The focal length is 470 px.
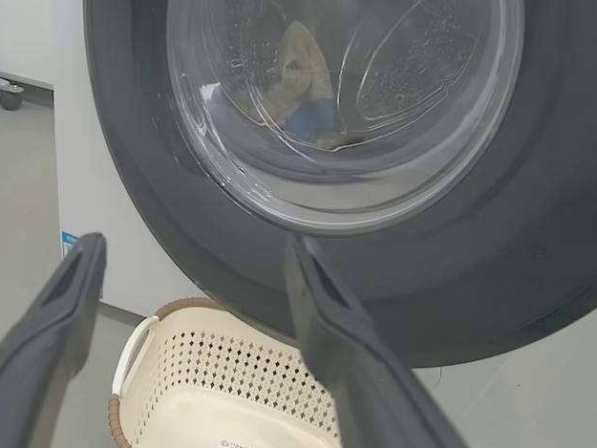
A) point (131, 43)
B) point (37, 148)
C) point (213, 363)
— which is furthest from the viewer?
point (37, 148)

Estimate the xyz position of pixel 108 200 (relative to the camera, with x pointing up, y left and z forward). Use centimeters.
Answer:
(2.9, 24.6, 57.5)

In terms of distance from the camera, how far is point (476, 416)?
733 mm

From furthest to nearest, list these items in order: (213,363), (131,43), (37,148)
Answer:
(37,148)
(213,363)
(131,43)

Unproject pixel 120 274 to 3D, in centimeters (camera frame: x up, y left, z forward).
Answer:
(-7.6, 25.1, 64.0)

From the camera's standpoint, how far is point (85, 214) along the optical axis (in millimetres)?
594

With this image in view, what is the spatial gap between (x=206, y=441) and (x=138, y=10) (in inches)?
19.89

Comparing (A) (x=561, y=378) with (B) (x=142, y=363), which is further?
(A) (x=561, y=378)

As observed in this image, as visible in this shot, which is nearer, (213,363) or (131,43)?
(131,43)

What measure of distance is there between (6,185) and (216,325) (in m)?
0.651

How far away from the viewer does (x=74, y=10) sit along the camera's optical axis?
44.4 cm

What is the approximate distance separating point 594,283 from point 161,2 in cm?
41.0

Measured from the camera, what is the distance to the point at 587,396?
828 mm

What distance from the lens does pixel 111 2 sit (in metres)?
0.409

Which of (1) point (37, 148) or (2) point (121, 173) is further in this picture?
(1) point (37, 148)

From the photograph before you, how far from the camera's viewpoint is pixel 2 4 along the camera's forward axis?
113.9 centimetres

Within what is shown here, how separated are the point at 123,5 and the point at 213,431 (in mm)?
509

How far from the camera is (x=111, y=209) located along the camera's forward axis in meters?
0.581

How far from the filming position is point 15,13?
45.35 inches

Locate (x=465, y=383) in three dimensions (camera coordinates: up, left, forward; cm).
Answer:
(-19.3, -19.8, 64.0)

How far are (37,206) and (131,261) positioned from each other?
0.401 meters

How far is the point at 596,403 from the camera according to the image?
82.0cm

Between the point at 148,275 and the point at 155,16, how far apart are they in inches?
13.86
